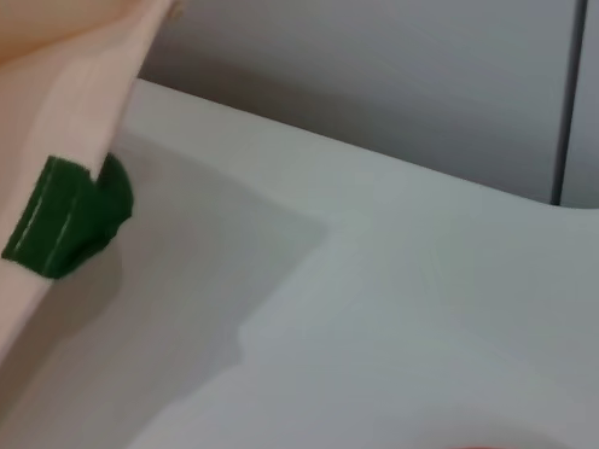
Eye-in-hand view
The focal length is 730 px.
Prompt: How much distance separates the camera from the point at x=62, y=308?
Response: Roughly 310 mm from the viewpoint.

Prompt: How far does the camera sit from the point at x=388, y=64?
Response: The depth is 348 mm.

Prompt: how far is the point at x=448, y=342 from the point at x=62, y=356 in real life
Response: Approximately 151 mm.

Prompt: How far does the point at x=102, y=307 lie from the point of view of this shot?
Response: The point at x=102, y=307 sits about 307 mm away.

